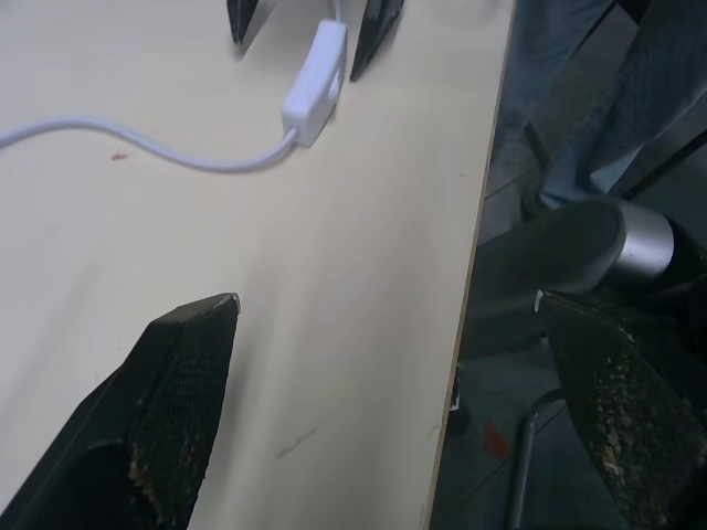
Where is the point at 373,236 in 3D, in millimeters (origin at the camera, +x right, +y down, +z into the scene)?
(8, -12, 167)

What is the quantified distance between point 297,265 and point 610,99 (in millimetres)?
849

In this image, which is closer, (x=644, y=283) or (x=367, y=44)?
(x=367, y=44)

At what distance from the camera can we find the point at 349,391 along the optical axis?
0.14 m

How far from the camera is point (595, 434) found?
0.08 meters

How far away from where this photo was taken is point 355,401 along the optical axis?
0.448 ft

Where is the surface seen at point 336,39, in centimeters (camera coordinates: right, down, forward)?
(-0.8, -10.5, 19.9)

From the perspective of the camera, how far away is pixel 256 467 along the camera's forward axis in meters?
0.13

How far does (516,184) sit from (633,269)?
0.74 meters

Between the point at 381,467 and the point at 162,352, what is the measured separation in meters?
0.08

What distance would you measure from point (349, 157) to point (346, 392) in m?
0.10

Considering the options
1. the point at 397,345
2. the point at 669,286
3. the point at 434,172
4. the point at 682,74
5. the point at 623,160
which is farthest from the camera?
the point at 623,160

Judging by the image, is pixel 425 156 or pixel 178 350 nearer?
pixel 178 350

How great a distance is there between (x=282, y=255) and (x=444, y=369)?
0.232ft

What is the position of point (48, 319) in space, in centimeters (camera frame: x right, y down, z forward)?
(-10.6, 1.8, 14.9)

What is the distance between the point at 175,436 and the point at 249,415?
7.0 cm

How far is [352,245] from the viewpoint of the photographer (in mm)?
165

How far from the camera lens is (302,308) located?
5.98 inches

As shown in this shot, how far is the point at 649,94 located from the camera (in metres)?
0.72

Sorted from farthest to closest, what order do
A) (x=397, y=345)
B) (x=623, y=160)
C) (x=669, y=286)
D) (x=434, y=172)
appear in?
(x=623, y=160) → (x=669, y=286) → (x=434, y=172) → (x=397, y=345)

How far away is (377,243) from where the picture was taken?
16.6cm

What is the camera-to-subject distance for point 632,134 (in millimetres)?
773

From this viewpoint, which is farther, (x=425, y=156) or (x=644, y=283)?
(x=644, y=283)
